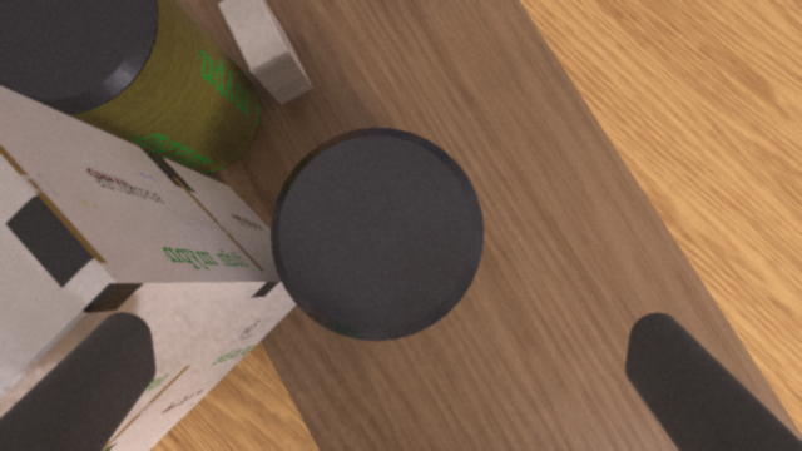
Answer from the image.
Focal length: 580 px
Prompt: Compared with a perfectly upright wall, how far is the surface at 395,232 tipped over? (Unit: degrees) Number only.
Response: 90

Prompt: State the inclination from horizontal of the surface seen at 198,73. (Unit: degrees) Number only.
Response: 90

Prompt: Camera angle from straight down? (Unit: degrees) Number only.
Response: 7

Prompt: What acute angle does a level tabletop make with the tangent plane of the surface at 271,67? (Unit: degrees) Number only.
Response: 89

